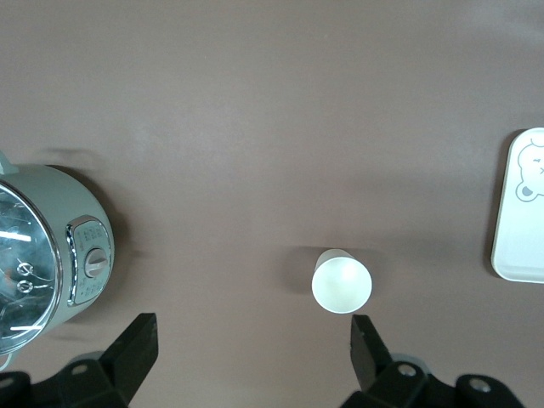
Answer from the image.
- depth reading for the spot at x=132, y=388: 0.12 m
- which farther the spot at x=519, y=54 vs the spot at x=348, y=378: the spot at x=348, y=378
- camera depth of the spot at x=363, y=269: 0.42 m
- the spot at x=234, y=322 depth from viewpoint: 0.54 m
- the spot at x=441, y=172 distance from lens: 0.48 m
- depth to the spot at x=283, y=391: 0.55 m
- line length the spot at x=348, y=378 to the spot at x=363, y=269: 0.23 m
- the spot at x=441, y=172 distance from the spot at x=519, y=54: 0.19 m
